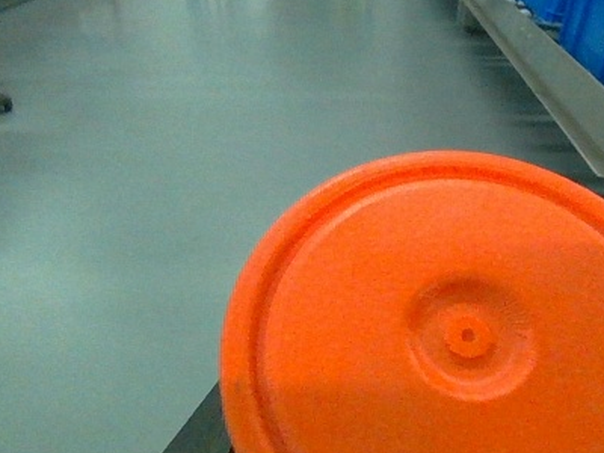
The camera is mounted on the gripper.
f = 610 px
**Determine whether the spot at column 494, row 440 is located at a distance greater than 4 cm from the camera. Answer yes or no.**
yes

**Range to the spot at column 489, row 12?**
about 143.8 cm

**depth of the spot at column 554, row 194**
about 6.4 cm

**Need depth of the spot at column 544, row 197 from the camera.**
about 6.3 cm

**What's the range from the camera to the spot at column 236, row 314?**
about 6.7 cm

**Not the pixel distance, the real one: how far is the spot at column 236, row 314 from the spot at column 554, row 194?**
about 3.7 cm

